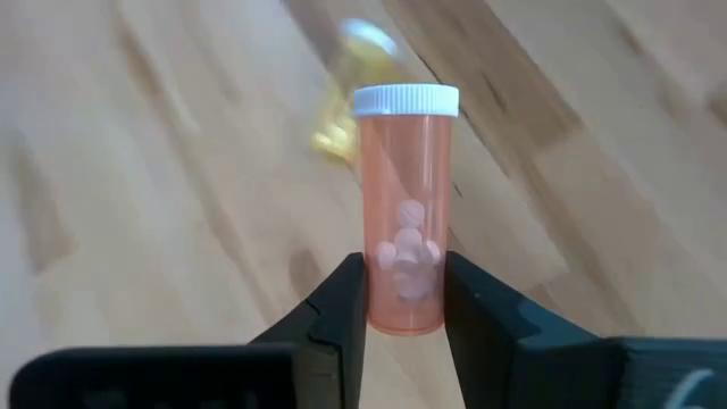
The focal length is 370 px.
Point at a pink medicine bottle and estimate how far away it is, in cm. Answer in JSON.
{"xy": [404, 113], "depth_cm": 8.8}
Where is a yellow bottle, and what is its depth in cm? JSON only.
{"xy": [367, 66], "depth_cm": 18.3}
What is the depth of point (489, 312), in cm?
6.9
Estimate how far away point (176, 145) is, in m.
0.211
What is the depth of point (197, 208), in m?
0.203
